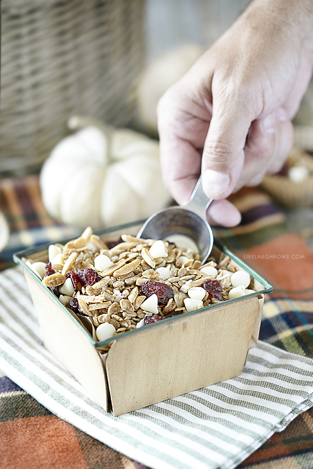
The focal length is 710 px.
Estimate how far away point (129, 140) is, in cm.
63.6
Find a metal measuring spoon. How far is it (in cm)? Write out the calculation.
Pixel: (183, 223)
Endpoints: (139, 230), (206, 219)
Span in the image = √((206 - 139)² + (230 - 219)²) = 68 px
Actual span ≈ 4.4 cm
Depth = focal length · actual span / span in the image = 710 · 4.4 / 68 = 45.9 cm
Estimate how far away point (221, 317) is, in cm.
38.6
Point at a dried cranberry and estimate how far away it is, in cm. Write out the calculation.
Pixel: (159, 317)
Endpoints: (144, 321), (180, 313)
Span in the image = √((180 - 144)² + (321 - 313)²) = 37 px
Actual span ≈ 2.0 cm
Depth = focal length · actual span / span in the image = 710 · 2.0 / 37 = 38.4 cm
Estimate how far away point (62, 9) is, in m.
0.581
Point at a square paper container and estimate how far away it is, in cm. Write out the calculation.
Pixel: (151, 345)
Endpoints: (43, 339), (255, 345)
Span in the image = √((255 - 43)² + (345 - 339)²) = 212 px
Actual span ≈ 11.5 cm
Depth = focal length · actual span / span in the image = 710 · 11.5 / 212 = 38.5 cm
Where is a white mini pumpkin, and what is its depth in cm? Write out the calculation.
Pixel: (102, 177)
Endpoints: (40, 179), (160, 175)
Span in the image = √((160 - 40)² + (179 - 175)²) = 120 px
Actual span ≈ 9.9 cm
Depth = focal length · actual span / span in the image = 710 · 9.9 / 120 = 58.6 cm
